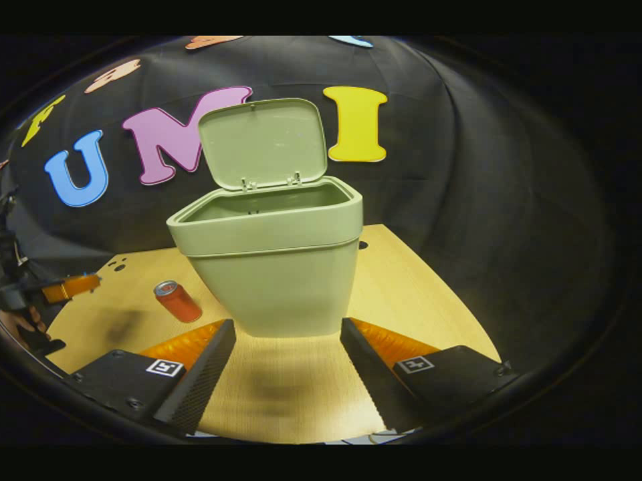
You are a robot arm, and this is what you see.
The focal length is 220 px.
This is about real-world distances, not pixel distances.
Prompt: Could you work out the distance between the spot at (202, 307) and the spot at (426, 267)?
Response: 60.5cm

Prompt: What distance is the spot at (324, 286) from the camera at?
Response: 25.1cm

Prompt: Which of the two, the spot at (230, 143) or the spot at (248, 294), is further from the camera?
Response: the spot at (230, 143)

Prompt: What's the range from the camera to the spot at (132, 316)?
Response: 36.9cm

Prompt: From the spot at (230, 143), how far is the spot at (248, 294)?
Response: 27.5cm

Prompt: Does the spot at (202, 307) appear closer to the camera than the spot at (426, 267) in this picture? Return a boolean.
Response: true

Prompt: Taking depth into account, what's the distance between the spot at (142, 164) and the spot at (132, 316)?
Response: 48.8cm

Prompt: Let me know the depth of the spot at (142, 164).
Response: 38.2cm

